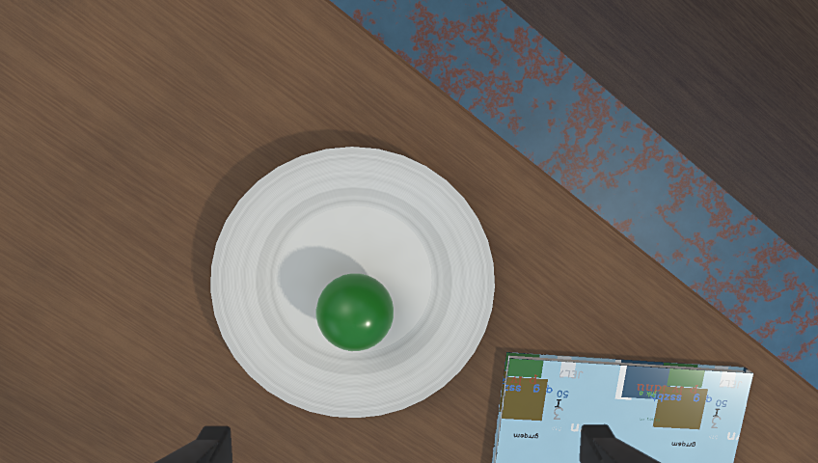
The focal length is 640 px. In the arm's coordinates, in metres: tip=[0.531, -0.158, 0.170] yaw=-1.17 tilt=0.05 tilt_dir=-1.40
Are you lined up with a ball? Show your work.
Ball: at (354, 312)
Going straight down, the gripper lands at: (384, 223)
Error right in the image ≈ -0.018 m
Error up in the image ≈ -0.041 m
Image right, in the arm's axes = (cos(yaw), sin(yaw)) = (cos(-1.17), sin(-1.17)) = (0.390, -0.921)
Image up, in the arm's axes = (-sin(yaw), cos(yaw)) = (0.921, 0.390)
Move = error right · image right + error up · image up = -0.018 · (0.390, -0.921) + (-0.041) · (0.921, 0.390) = (-0.045, 0.001) m
New position = tip + move = (0.531, -0.158) + (-0.045, 0.001) = (0.486, -0.157) m
Length of the move = √((-0.045)² + 0.001²) = 0.045 m
Lined up (within 0.02 m)? 0.045 ≥ 0.02, so no
